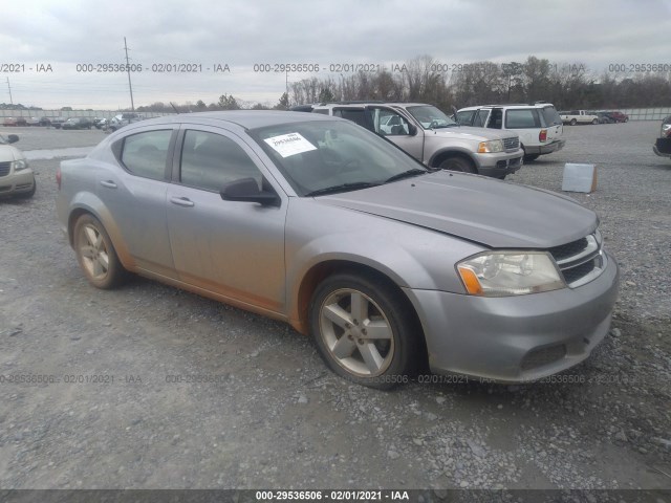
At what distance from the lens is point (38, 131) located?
41.9 meters

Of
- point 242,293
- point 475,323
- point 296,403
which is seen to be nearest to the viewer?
point 475,323

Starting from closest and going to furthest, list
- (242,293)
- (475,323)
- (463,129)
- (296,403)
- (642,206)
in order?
(475,323), (296,403), (242,293), (642,206), (463,129)

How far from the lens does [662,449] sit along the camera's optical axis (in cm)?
242

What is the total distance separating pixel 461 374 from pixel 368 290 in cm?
65

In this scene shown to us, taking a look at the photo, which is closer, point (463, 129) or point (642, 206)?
point (642, 206)

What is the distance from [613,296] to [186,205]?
9.20 ft

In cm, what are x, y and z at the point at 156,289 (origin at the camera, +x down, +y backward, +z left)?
(36, -470, 168)

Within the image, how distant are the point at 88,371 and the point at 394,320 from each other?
2.06 metres

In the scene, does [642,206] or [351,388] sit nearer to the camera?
[351,388]

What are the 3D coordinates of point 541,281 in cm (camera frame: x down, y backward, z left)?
(15, -247, -102)

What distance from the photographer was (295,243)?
2.99 m

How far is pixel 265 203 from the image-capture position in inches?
124

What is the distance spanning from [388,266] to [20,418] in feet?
7.33

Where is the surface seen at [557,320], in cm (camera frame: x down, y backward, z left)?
(33, -242, -107)

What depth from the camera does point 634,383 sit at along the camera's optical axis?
2934 millimetres

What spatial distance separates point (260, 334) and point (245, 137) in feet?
4.71

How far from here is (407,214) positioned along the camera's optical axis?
2.76 meters

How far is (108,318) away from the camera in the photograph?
4102mm

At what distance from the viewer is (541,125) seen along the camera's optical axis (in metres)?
14.3

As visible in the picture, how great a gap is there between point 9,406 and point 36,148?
22470mm

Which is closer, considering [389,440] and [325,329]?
[389,440]

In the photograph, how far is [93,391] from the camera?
10.0 feet
